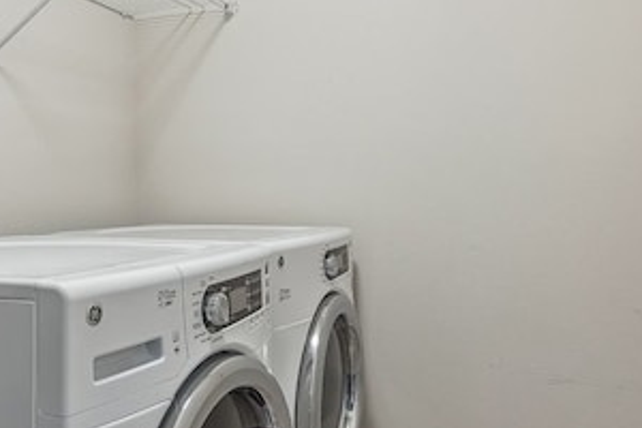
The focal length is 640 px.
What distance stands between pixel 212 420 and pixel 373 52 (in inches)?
51.4

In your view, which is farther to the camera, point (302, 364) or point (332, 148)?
point (332, 148)

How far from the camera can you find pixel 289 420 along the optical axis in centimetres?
132

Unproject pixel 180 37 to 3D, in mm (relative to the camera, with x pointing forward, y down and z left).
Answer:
(2317, -652, 519)

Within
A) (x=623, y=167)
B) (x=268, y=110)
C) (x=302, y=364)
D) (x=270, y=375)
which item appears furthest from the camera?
(x=268, y=110)

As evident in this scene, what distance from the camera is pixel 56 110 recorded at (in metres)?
1.99

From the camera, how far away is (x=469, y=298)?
2018 millimetres

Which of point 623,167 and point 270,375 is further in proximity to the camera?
point 623,167

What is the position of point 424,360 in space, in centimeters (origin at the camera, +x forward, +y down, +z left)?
(207, 47, -33)

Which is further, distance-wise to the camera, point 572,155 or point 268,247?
point 572,155

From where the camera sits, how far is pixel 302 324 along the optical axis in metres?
1.53

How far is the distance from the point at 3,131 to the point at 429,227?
130 centimetres

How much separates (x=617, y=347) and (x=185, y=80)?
5.47 feet

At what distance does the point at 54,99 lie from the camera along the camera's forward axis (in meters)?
1.97

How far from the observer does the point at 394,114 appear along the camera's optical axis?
2069 mm

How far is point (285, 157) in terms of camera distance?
220 cm

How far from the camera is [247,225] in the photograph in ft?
7.25

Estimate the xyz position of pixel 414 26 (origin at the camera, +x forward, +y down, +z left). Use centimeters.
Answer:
(205, -60, -30)

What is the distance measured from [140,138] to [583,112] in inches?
60.3

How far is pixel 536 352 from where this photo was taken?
1968 millimetres

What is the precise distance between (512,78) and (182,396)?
4.74 ft

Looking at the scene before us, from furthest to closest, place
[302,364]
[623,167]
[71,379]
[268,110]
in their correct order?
[268,110], [623,167], [302,364], [71,379]

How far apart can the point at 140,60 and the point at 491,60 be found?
128 centimetres
